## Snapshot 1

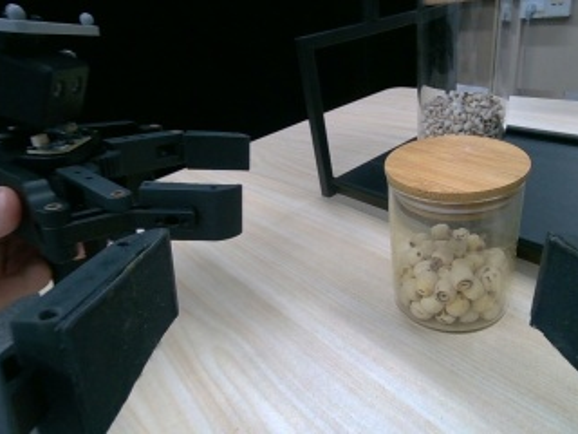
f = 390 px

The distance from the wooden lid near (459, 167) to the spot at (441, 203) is 2.7 cm.
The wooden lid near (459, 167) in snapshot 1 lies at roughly 19.1 cm from the camera.
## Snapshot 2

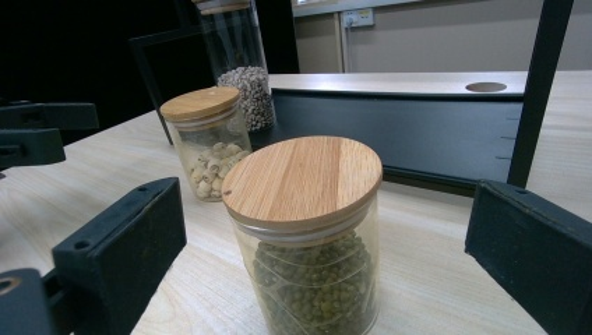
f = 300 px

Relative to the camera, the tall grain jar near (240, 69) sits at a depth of 36.8 cm.
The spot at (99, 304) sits 6.0 cm from the camera.
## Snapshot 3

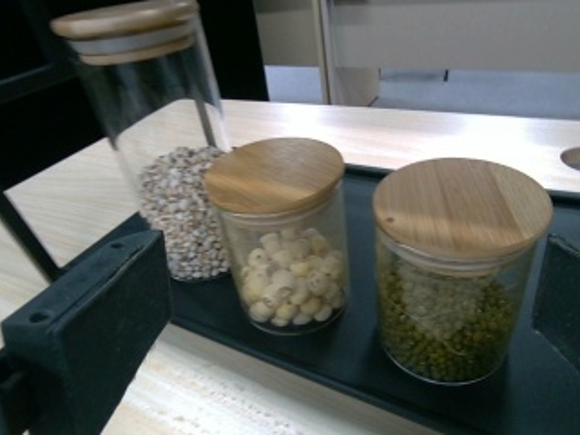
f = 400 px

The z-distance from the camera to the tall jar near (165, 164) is 23.4 cm.
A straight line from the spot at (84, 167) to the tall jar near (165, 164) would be 33.0 cm long.
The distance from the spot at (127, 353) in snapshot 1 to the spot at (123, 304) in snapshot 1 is 1.0 cm.
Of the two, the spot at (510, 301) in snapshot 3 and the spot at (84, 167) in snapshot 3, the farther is the spot at (84, 167) in snapshot 3.
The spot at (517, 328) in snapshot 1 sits 19.4 cm from the camera.
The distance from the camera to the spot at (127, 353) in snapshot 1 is 7.6 cm.
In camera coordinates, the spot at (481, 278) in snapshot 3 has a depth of 15.6 cm.
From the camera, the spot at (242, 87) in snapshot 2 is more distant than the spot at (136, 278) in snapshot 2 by 30.6 cm.
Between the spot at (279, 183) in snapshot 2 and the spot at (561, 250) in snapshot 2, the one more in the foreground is the spot at (561, 250) in snapshot 2.
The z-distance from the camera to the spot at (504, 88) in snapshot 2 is 45.0 cm.
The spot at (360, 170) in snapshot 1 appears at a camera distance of 37.9 cm.
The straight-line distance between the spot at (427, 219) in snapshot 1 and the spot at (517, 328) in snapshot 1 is 7.6 cm.
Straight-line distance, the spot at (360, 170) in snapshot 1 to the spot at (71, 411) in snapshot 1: 34.0 cm.
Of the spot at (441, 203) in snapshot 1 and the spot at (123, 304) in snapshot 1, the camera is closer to the spot at (123, 304) in snapshot 1.
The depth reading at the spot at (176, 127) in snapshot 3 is 22.2 cm.
